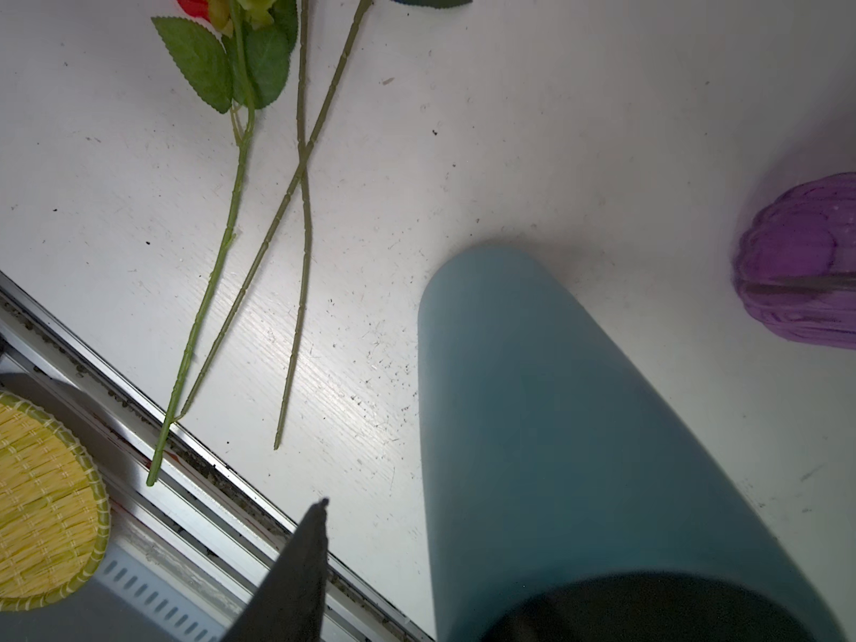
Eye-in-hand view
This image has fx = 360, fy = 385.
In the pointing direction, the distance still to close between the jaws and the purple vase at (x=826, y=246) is 14 cm.
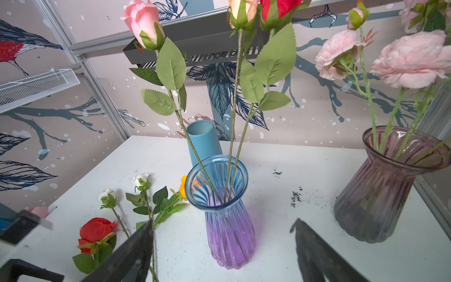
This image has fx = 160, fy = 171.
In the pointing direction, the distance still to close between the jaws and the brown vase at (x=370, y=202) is 15 cm.
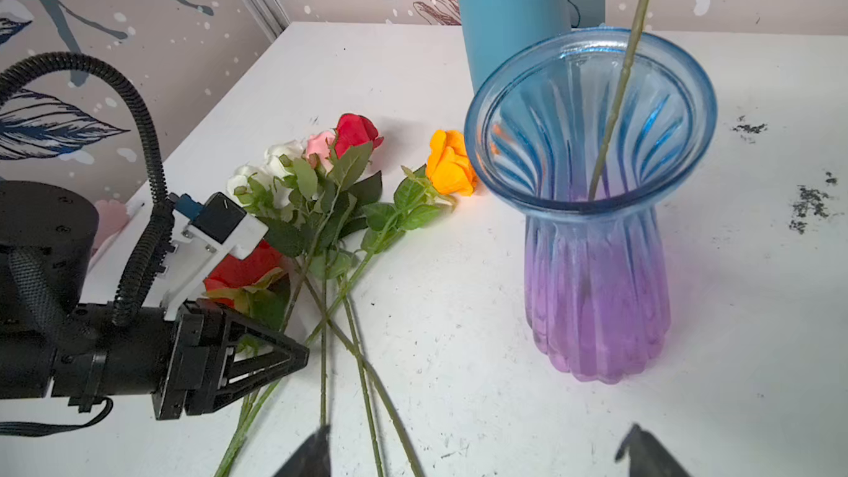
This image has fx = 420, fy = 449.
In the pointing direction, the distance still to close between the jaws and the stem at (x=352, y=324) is 25 cm.
